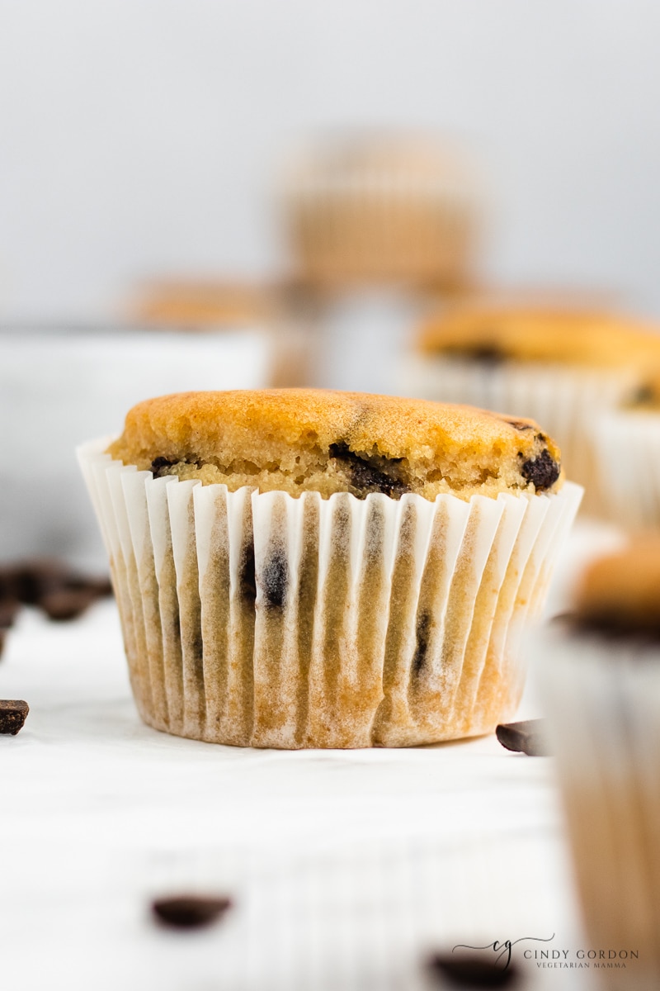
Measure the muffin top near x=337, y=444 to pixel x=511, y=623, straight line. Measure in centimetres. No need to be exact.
About 4 centimetres.
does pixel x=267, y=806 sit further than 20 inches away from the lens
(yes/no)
No.
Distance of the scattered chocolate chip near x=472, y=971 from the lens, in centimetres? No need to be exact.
The depth is 18 centimetres.
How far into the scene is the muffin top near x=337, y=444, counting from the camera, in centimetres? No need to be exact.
Approximately 25 centimetres.
